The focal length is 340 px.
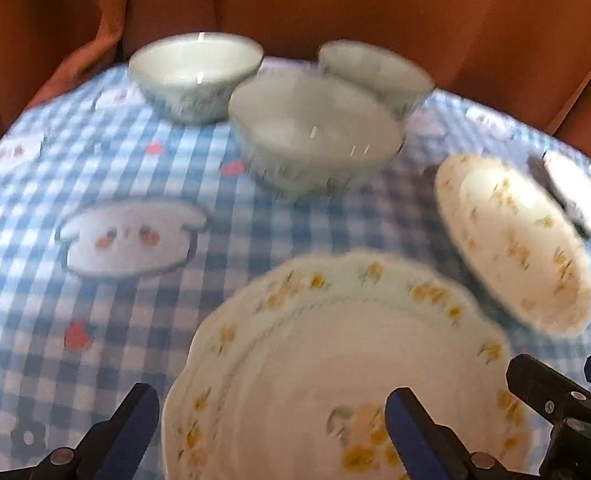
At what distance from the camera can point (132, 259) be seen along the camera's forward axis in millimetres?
213

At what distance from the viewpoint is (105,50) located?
0.330 m

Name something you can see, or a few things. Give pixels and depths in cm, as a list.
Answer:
- blue checked tablecloth (45,330): 17.1 cm

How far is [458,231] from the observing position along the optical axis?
23.4 centimetres

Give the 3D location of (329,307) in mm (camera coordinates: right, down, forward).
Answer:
(20, 40, 197)

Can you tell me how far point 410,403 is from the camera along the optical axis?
92mm

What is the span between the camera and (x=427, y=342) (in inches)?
7.68

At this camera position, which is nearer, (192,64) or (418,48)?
(192,64)

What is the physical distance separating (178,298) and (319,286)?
0.088 m

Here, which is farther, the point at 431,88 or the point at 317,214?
the point at 431,88

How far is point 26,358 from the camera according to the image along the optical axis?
0.157m

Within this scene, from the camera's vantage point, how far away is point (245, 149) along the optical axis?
213 mm

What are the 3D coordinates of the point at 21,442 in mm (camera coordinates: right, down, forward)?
(-165, 114, 124)

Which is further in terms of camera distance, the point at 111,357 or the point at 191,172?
the point at 191,172

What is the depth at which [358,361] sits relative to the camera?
18.8 cm

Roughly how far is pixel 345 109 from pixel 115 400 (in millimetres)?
265

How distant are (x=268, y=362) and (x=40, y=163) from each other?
29.0cm

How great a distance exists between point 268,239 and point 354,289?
0.242 ft
